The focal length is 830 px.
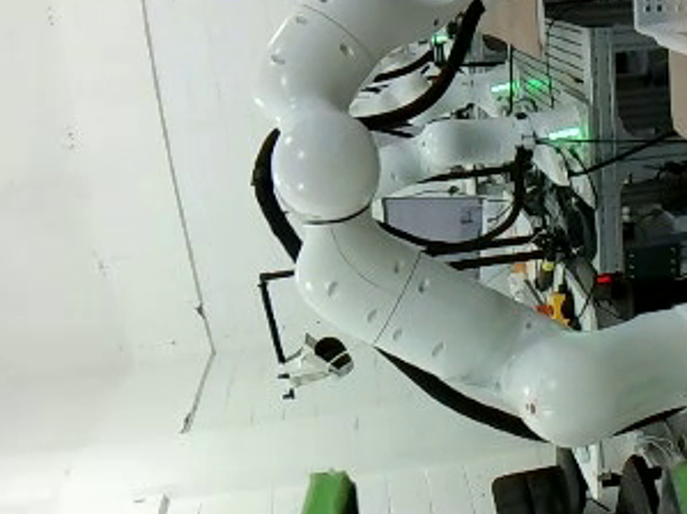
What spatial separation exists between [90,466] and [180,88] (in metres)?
1.842

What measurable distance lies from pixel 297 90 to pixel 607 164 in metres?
1.188

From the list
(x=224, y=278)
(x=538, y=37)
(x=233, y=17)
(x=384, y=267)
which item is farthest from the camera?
(x=224, y=278)

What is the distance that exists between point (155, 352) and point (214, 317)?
1.267 ft

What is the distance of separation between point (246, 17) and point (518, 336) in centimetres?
339.5

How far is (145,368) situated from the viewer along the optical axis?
444.1 cm

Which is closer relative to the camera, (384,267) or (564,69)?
(384,267)

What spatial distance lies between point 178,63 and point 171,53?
0.057 meters

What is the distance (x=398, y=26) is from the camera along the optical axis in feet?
2.717

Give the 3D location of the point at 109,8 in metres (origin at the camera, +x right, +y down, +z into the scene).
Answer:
(-1.166, -1.206, 3.851)

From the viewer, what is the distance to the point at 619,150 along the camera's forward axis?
1867 mm

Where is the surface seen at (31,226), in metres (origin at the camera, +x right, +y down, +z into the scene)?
(-1.652, -0.171, 4.190)

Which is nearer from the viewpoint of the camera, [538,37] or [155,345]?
[538,37]

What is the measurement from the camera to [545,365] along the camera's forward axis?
774 millimetres

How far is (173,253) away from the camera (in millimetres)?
4279

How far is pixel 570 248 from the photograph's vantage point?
215.5cm

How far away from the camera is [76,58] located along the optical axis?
12.876 ft

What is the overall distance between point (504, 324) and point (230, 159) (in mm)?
3447

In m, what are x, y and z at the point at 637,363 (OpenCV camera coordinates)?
(0.289, 0.106, 0.783)

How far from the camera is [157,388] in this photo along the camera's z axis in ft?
13.893

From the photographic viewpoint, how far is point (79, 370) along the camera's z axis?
4449mm

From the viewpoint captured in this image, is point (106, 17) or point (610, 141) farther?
point (106, 17)

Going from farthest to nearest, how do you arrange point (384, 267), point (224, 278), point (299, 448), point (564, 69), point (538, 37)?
point (224, 278) > point (299, 448) > point (564, 69) > point (538, 37) > point (384, 267)
